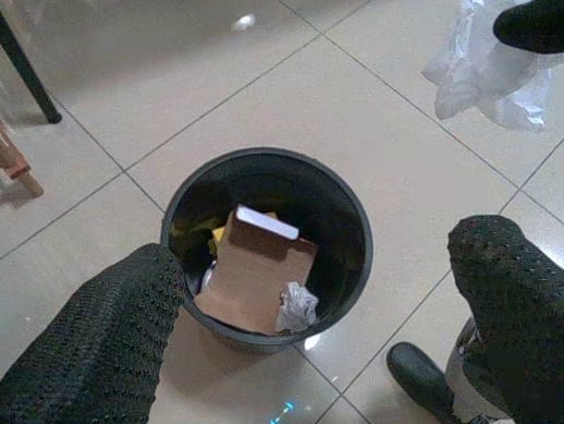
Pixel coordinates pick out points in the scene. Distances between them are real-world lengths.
* **distance from the spot at pixel (x=252, y=226) to the spot at pixel (x=452, y=368):** 0.34 m.
* **the spot at pixel (x=452, y=368) vs the spot at pixel (x=234, y=138) closest:** The spot at pixel (x=452, y=368).
* **depth of the spot at pixel (x=394, y=414):** 0.67 m.
* **closer to camera (the spot at pixel (x=58, y=35) vs the spot at pixel (x=252, y=226)):** The spot at pixel (x=252, y=226).
* **the spot at pixel (x=234, y=138)–the spot at pixel (x=481, y=246) distance:** 0.80 m.
